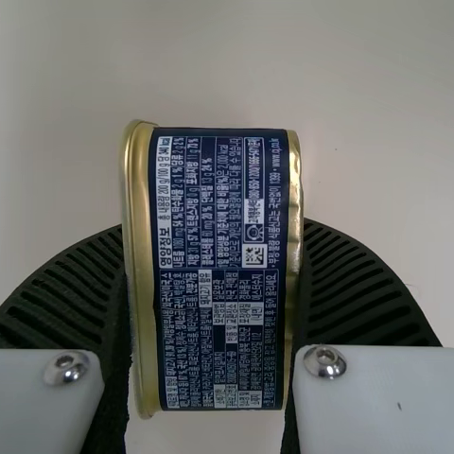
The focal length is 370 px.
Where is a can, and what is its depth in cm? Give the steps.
Pixel: (212, 196)
Edges: (209, 129), (220, 408)
Size in the image = √((220 − 209)² + (408 − 129)²) = 279 px
Physical size ≈ 8.0 cm
Depth = focal length × physical size ÷ size in the image = 370 × 8.0 ÷ 279 = 10.6 cm
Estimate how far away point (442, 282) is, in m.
0.175
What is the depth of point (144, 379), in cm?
10.5
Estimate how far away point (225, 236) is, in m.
0.098
